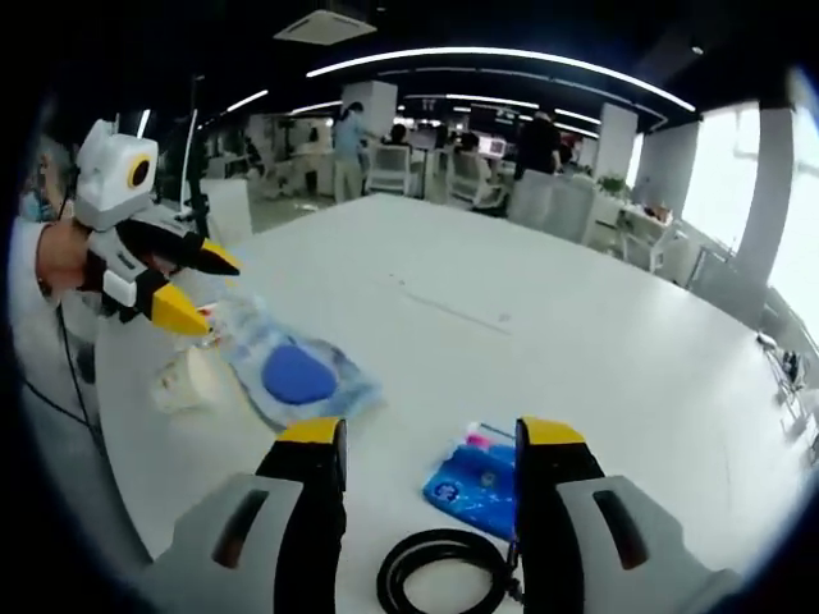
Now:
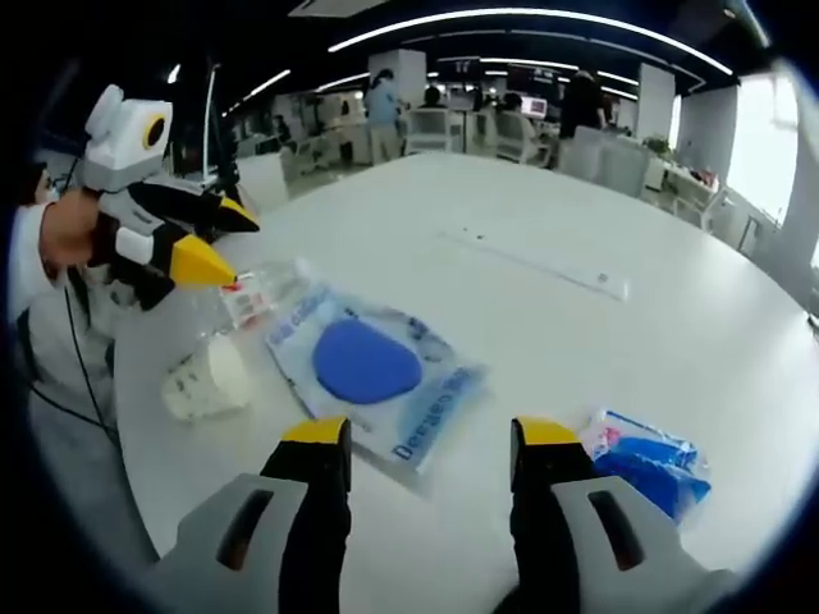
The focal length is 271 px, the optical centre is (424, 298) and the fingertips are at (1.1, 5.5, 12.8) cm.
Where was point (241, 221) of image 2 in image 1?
[222, 265]
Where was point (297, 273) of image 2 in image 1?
[254, 306]
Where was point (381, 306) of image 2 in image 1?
[314, 337]
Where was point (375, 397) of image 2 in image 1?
[302, 400]
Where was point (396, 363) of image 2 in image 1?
[319, 378]
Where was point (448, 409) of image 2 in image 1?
[351, 412]
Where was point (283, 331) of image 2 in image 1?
[241, 350]
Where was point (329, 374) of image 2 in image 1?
[273, 383]
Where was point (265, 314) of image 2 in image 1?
[228, 336]
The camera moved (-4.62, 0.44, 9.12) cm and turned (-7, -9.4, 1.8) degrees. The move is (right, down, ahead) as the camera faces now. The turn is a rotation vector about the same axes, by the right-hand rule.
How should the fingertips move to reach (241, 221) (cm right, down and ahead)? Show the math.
Match in image 1: (222, 265)
Lens distortion: too large to triangulate
Depth: about 19.7 cm
Right of the camera: about -16.6 cm
Down from the camera: about -7.0 cm
Offset = (right, down, depth) - fingertips = (-16.6, -7.0, 19.7) - (1.1, 5.5, 12.8) = (-17.7, -12.5, 6.9) cm
Would the fingertips close on that exact spot? no
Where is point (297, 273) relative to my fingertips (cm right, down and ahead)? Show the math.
Match in image 1: (254, 306)
Lens distortion: too large to triangulate
Depth: about 30.1 cm
Right of the camera: about -15.4 cm
Down from the camera: about -3.1 cm
Offset = (right, down, depth) - fingertips = (-15.4, -3.1, 30.1) - (1.1, 5.5, 12.8) = (-16.5, -8.6, 17.3) cm
Would the fingertips close on that exact spot? no
